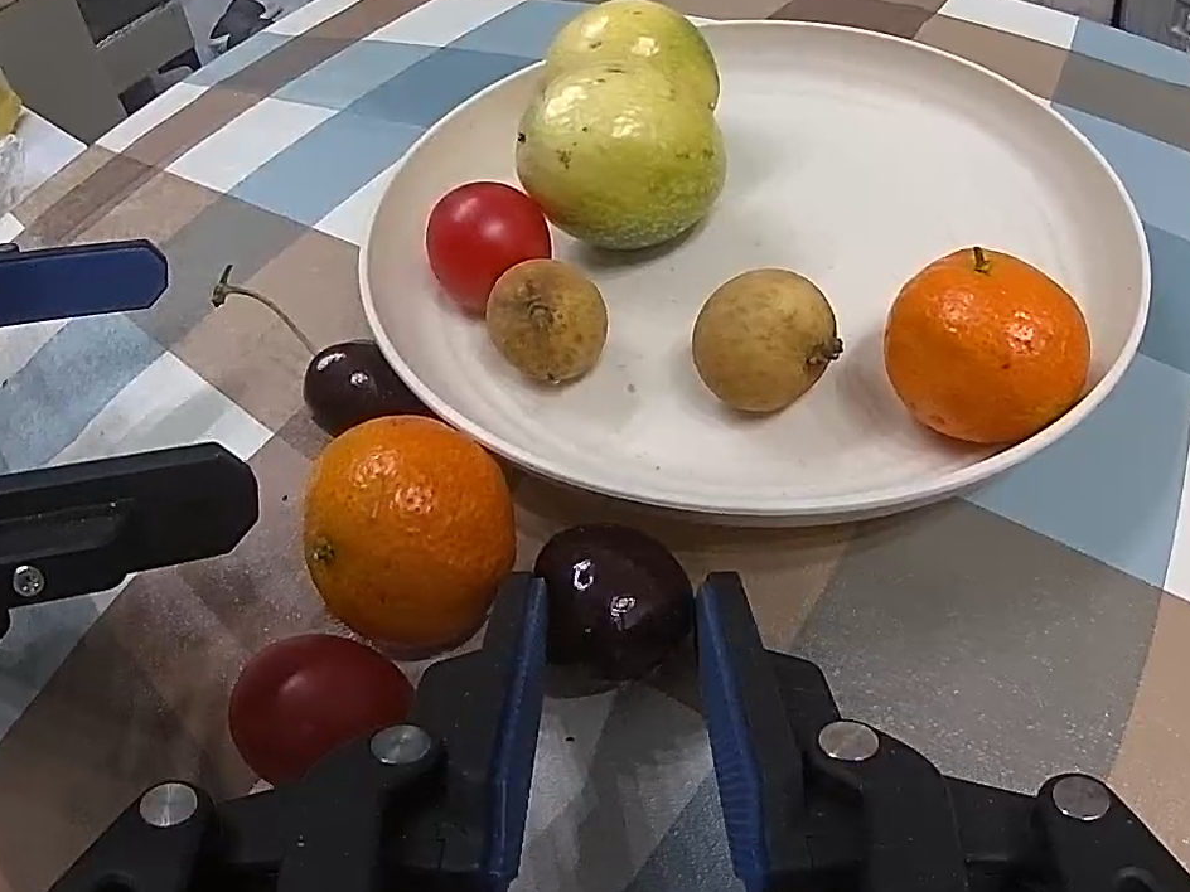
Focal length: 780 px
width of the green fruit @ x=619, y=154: 6.1 centimetres
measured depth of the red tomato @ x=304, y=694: 12.7 centimetres
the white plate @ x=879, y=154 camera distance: 26.4 centimetres
